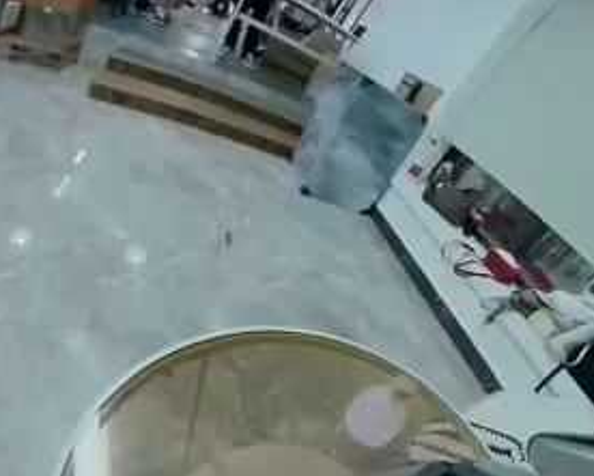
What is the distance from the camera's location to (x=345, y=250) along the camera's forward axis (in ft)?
5.796

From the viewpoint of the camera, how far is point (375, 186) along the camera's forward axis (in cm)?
218.4

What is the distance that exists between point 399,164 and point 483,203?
65.1cm

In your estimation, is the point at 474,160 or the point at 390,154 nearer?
the point at 474,160

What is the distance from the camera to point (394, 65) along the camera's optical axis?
2.517 metres

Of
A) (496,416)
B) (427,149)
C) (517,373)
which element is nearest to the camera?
(496,416)

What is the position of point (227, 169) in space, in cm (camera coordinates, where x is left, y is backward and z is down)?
(39.5, -197.1, -38.2)

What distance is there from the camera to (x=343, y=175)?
2.094m

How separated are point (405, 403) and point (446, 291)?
4.349 ft

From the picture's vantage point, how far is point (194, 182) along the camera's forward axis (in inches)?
67.66

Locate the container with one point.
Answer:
[377, 421]

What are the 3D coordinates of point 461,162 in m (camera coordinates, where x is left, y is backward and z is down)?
(-1.027, -1.971, -0.539)

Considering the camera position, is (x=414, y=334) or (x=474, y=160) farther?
(x=474, y=160)

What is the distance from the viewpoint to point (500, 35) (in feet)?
5.419

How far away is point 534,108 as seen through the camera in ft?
4.857

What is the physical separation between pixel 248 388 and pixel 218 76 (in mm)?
2731

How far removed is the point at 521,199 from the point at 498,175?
22.3 centimetres

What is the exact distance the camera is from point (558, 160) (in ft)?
4.271
